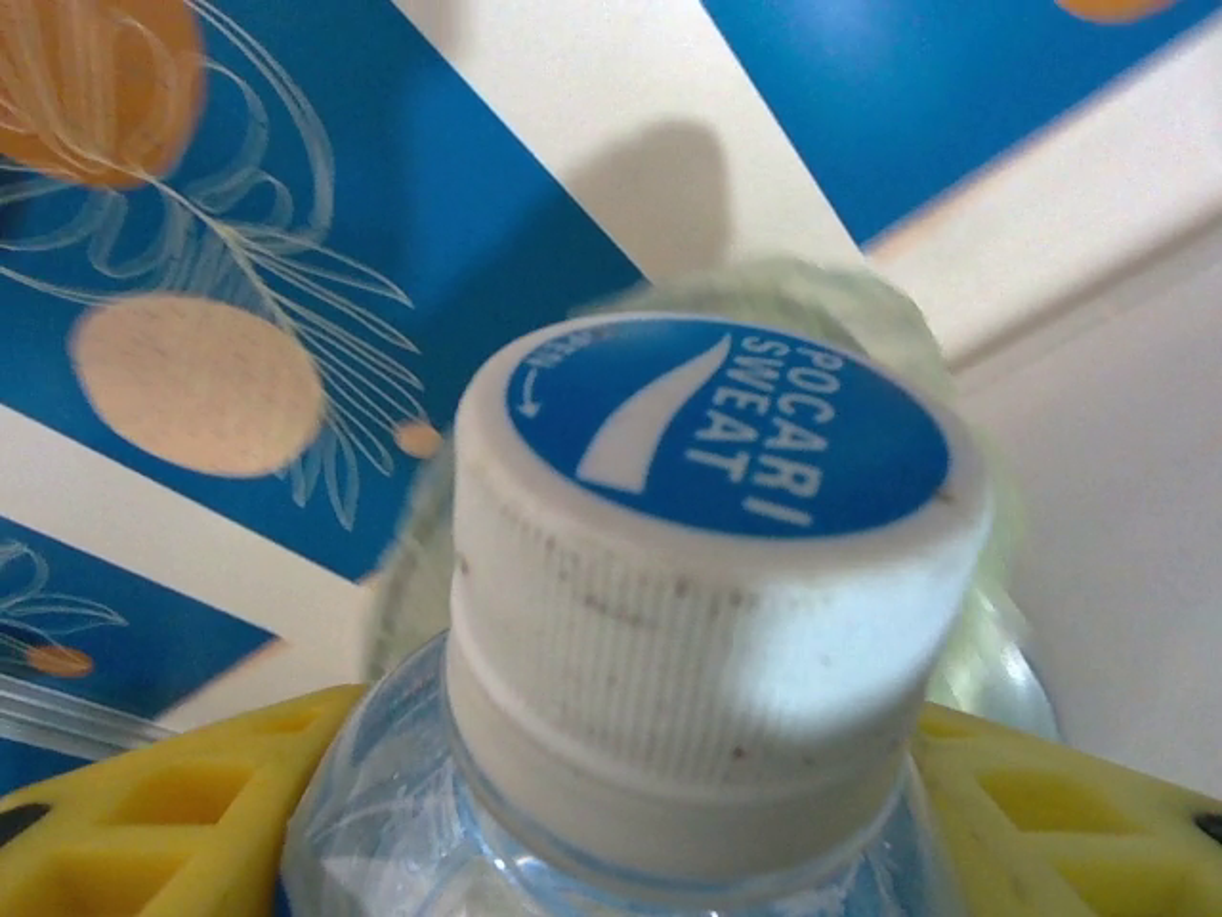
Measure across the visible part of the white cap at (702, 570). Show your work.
Real size ~ 5.7 cm
Endpoints: (642, 871), (751, 328)
Apparent size = sqrt((751 - 642)**2 + (871 - 328)**2) = 554 px
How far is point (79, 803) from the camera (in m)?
0.064
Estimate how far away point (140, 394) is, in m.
0.546
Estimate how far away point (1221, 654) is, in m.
0.377
